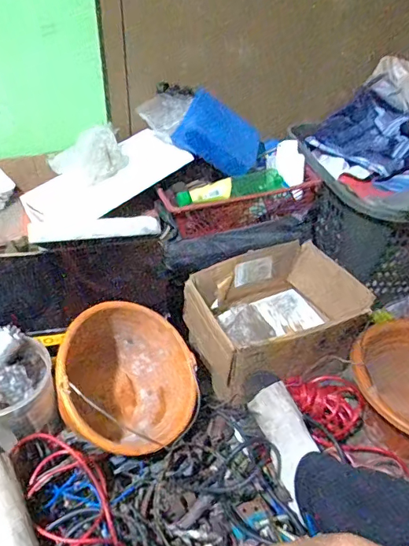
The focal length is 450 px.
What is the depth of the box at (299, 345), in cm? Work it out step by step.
Endpoints: (190, 346), (363, 285)
Physical span ≈ 36.5 cm
Span in pixels = √((363 - 190)² + (346 - 285)²) = 183 px
Depth = focal length × physical span / span in pixels = 450 × 36.5 / 183 = 89.8 cm
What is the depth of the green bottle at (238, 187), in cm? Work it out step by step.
Endpoints: (175, 199), (282, 177)
Physical span ≈ 22.7 cm
Span in pixels = √((282 - 175)² + (199 - 177)²) = 109 px
Depth = focal length × physical span / span in pixels = 450 × 22.7 / 109 = 93.7 cm
